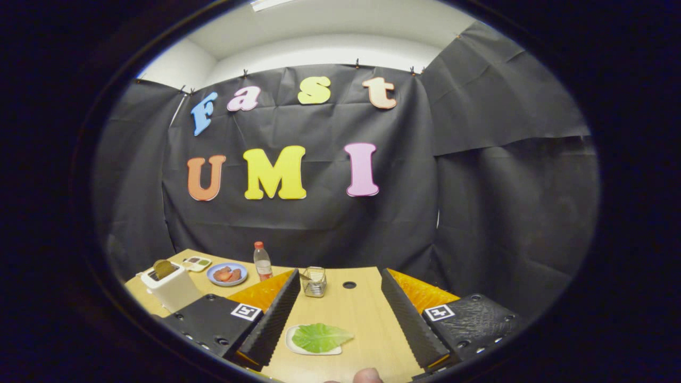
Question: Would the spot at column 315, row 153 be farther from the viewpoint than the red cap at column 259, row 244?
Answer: yes

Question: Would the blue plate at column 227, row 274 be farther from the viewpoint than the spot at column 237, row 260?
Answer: no

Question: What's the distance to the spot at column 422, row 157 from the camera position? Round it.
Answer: approx. 84 cm

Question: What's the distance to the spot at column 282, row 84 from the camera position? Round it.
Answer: approx. 80 cm

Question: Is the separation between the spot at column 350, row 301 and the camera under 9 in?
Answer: no

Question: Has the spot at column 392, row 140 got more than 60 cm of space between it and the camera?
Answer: yes

